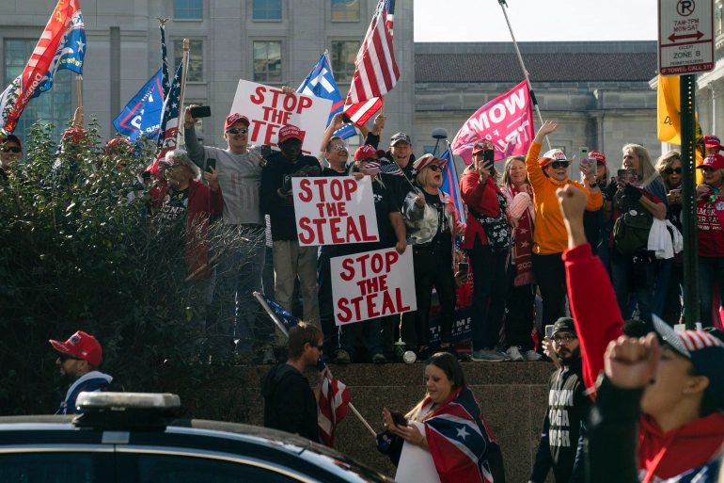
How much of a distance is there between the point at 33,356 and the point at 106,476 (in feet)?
13.7

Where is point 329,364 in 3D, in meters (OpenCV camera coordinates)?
(-0.27, 1.02, 9.35)

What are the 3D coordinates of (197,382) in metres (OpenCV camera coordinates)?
(-1.15, 0.99, 7.91)

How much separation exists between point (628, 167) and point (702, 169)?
64cm

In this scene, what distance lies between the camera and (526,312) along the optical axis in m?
10.2

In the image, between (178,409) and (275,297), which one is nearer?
(178,409)

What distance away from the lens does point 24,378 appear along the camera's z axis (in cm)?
761

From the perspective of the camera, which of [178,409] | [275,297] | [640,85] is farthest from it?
[640,85]

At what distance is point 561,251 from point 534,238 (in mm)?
350

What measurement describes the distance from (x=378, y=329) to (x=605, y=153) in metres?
60.2

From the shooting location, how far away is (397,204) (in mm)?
9922

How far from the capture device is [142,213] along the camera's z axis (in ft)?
26.5

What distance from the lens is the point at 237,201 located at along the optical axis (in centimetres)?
978

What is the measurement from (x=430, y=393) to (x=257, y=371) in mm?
2382

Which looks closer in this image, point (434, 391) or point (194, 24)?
point (434, 391)

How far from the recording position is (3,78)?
5294 cm

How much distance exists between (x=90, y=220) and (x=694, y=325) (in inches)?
154

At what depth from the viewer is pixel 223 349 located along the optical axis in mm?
8156

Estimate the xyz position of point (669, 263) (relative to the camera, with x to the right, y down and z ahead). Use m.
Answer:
(2.77, 0.19, 10.18)

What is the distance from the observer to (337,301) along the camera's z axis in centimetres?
952

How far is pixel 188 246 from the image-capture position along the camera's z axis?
805 cm

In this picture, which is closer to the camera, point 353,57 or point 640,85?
point 353,57

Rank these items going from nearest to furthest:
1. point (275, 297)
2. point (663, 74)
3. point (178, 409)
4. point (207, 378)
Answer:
point (178, 409), point (663, 74), point (207, 378), point (275, 297)
